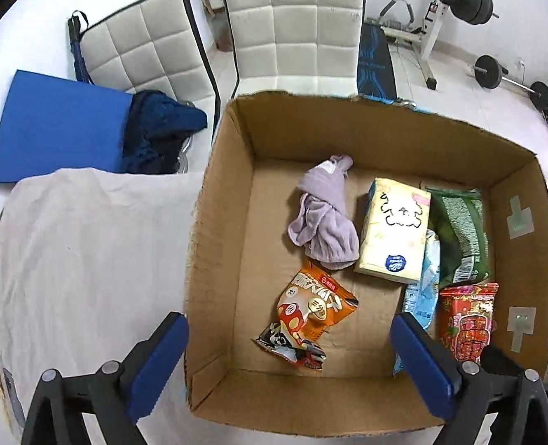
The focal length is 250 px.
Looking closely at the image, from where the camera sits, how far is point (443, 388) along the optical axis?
0.056 metres

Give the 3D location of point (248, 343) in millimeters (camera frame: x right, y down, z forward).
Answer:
(-27, 120, 234)

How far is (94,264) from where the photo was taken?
278 millimetres

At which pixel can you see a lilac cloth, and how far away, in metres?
(325,216), 0.216 metres

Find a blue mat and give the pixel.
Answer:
(55, 124)

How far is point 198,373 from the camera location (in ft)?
0.500

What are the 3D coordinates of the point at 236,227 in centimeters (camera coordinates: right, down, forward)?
(-3.6, 0.5, 24.0)

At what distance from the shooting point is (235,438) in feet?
0.669

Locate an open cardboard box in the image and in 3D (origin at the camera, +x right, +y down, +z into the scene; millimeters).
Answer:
[221, 248], at (-44, 21, 206)

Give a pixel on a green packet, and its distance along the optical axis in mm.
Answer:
(462, 231), 199 mm

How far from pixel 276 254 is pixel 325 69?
0.697 m

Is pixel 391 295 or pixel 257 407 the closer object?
pixel 257 407

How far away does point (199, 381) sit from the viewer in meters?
0.150

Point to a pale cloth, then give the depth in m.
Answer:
(80, 257), 0.283 m

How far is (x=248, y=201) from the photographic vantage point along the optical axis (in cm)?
27.2

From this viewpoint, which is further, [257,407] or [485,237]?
[485,237]

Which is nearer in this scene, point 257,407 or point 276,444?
point 257,407

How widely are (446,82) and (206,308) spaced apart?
1.878 metres

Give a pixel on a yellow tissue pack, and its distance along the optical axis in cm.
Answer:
(396,230), 21.0 cm

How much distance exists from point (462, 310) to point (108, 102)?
882mm

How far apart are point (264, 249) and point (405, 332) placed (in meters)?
0.182

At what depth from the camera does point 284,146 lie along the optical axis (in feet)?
0.861

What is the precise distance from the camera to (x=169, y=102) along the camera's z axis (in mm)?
669
